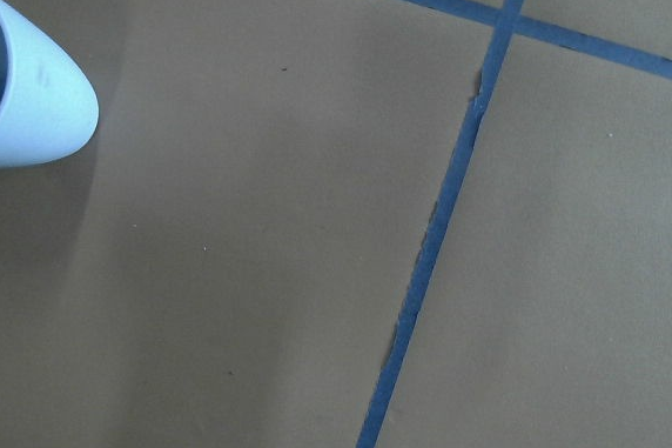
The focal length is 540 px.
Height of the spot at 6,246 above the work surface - 0.000 metres.
